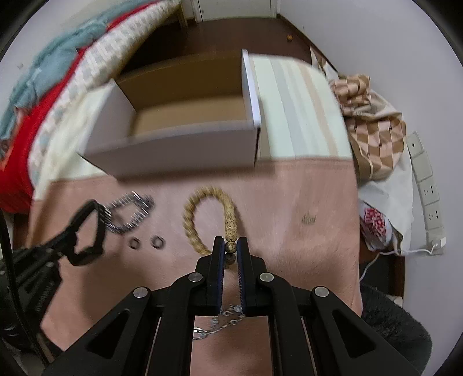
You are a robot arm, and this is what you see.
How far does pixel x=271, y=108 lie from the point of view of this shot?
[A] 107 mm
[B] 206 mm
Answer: B
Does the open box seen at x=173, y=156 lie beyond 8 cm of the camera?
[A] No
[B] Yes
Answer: B
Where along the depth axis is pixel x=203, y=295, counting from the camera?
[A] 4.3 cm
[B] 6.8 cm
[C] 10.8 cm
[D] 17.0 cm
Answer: B
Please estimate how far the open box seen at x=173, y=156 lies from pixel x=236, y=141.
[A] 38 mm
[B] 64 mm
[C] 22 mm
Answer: B
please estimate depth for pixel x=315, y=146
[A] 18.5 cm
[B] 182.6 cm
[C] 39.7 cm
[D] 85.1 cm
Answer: A
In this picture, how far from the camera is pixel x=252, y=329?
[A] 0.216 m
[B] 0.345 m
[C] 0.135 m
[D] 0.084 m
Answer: C
